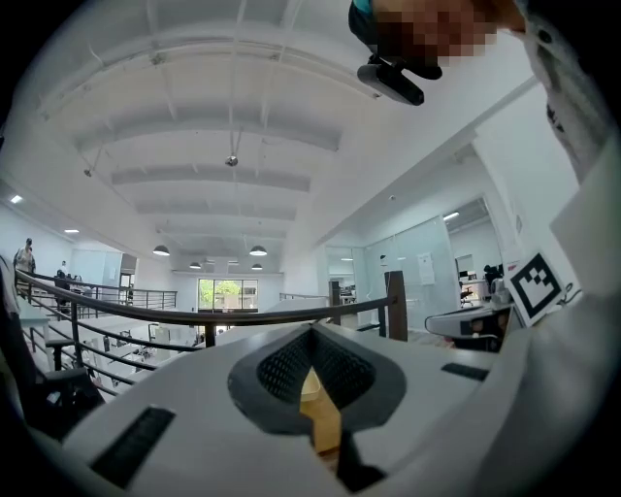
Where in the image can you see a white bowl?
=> I can't answer that: there isn't a white bowl in the photo.
Point to a dark railing, then give the depth in metres.
=> (194, 315), 0.74 m
